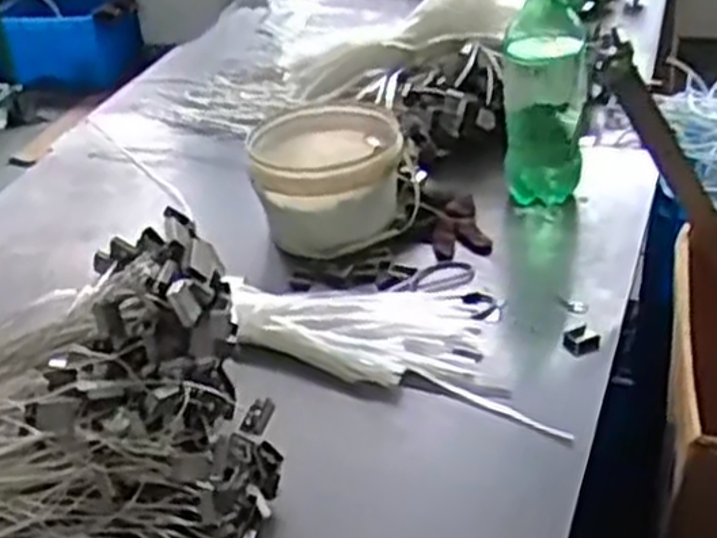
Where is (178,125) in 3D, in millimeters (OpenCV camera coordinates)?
(-344, -273, 1832)

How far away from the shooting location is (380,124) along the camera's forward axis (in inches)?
55.23

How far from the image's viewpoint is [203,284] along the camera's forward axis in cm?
87.3

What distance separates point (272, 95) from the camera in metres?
1.847

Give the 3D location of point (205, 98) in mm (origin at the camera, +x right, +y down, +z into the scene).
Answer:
(-309, -344, 1941)

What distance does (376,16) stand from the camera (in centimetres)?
263.1

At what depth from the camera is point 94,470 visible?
0.835 meters

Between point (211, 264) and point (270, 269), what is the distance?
1.318ft

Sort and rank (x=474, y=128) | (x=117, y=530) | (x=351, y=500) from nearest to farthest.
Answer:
(x=117, y=530), (x=351, y=500), (x=474, y=128)

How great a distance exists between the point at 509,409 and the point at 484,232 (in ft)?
1.235

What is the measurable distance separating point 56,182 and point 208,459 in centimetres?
102.1

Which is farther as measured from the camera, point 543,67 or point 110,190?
point 110,190

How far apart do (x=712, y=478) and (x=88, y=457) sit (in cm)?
57.1

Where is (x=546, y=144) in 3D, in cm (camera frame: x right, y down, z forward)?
(25.7, -17.0, 134.3)

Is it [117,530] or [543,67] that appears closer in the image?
[117,530]

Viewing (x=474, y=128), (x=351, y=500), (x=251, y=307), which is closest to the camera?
(x=351, y=500)

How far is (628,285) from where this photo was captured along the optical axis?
1224 mm

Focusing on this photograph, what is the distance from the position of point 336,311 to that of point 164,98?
3.231ft

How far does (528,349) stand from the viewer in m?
1.103

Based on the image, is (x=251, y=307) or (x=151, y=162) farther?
(x=151, y=162)

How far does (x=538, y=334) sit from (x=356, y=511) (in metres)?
0.342

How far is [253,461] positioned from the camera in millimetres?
848

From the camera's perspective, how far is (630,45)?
1.972 m
